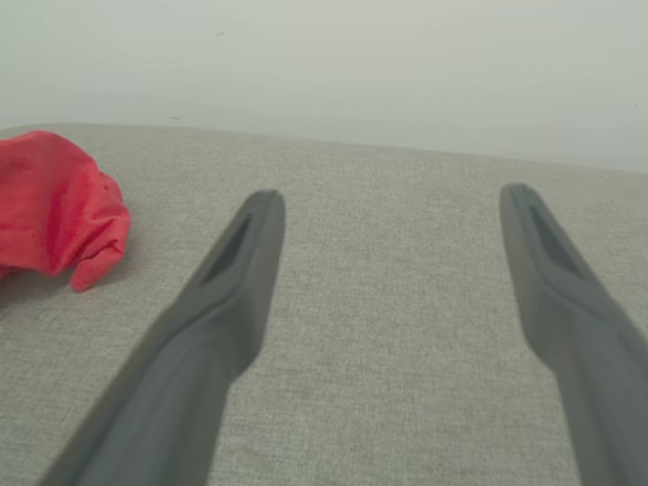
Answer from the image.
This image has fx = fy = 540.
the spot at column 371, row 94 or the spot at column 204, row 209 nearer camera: the spot at column 204, row 209
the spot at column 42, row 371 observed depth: 28 cm
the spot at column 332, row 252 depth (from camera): 34 cm
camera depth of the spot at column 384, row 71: 61 cm
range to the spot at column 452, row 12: 55 cm
